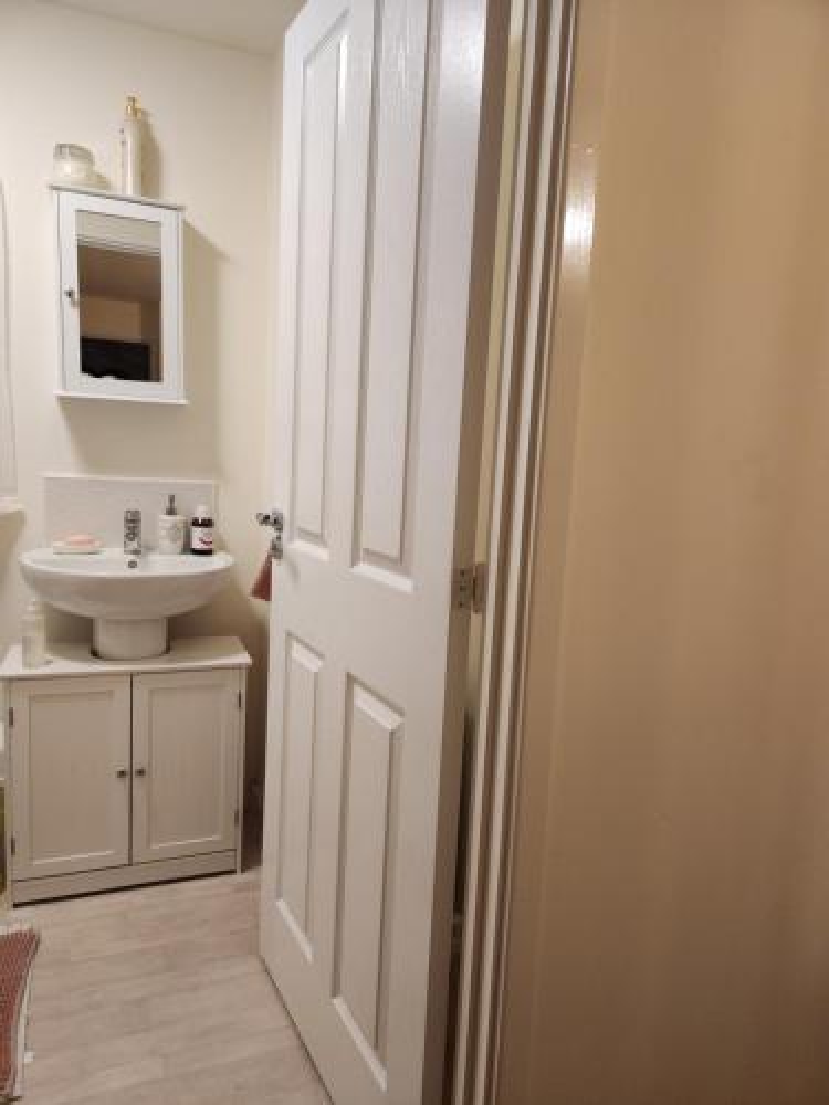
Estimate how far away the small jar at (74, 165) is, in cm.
193.8
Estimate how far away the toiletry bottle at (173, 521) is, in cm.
215.4
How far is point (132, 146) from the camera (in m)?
1.989
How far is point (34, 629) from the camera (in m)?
1.848
